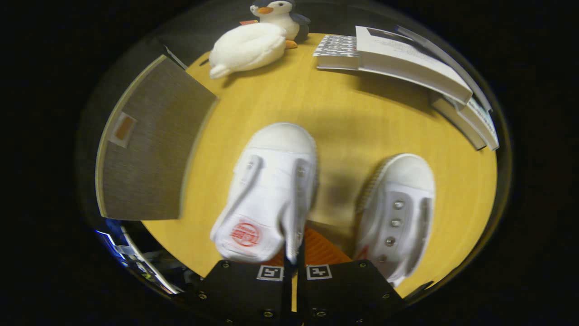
[INFO] camera range to point (228, 150): 0.208 m
[INFO] distance from camera to the table near (362, 117): 0.174 m
[INFO] point (318, 81) camera distance: 0.200 m
